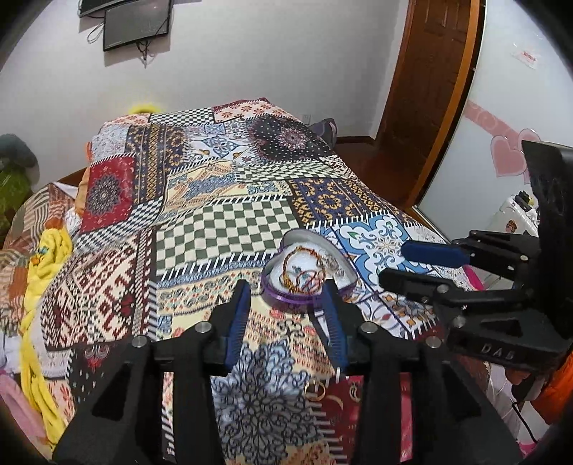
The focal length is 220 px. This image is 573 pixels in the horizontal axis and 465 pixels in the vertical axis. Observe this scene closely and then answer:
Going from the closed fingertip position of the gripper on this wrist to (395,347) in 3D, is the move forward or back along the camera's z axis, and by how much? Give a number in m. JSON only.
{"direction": "back", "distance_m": 0.065}

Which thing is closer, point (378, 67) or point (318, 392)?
point (318, 392)

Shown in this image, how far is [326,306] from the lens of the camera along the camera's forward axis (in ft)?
0.341

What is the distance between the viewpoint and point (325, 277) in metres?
0.234

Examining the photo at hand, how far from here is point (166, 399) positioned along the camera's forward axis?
13.0cm

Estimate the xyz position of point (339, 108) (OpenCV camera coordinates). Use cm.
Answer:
(46.3, -108.7, 170.1)

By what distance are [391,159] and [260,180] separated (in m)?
1.976

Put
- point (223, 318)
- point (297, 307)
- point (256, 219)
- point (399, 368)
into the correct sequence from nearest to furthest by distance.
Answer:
point (399, 368), point (223, 318), point (297, 307), point (256, 219)

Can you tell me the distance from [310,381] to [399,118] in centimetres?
218.1

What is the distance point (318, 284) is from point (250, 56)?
1484mm

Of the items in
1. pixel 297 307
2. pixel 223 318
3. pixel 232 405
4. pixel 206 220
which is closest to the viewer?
pixel 223 318

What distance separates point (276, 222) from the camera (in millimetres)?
317

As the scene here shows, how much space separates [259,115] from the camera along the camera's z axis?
0.696 m

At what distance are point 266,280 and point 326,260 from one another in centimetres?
7.8

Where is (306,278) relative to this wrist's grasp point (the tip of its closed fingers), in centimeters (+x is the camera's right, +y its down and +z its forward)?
(2.0, 1.5, 9.5)

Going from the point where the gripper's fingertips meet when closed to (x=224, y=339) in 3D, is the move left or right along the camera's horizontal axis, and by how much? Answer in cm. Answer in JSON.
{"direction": "left", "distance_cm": 2.3}

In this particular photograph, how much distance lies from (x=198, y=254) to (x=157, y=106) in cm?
131.5

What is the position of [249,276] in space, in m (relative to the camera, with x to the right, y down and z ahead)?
(-0.042, 0.052, 0.242)

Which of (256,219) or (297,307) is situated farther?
(256,219)

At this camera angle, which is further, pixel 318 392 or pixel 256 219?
pixel 256 219

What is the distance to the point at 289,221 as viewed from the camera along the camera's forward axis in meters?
0.322

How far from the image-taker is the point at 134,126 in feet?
1.606

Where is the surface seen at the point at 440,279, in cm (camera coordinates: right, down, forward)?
(9.5, 3.0, 11.0)

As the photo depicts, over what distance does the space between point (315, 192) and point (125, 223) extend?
0.394 m

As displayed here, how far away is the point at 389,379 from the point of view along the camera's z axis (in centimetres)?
5.0

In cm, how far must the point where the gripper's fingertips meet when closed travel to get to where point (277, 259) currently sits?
10.0

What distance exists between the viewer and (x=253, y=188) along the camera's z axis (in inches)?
14.17
